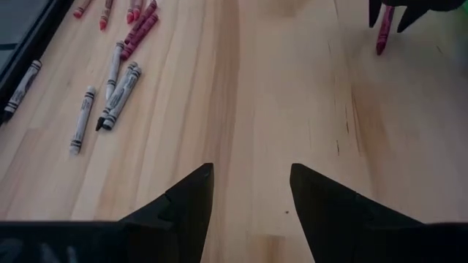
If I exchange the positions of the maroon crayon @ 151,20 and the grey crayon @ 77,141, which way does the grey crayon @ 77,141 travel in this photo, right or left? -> right
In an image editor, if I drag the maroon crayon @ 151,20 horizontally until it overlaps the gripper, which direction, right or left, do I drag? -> right
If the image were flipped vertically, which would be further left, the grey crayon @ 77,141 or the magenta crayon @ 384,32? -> the grey crayon
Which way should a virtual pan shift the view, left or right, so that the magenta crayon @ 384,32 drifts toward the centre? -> right
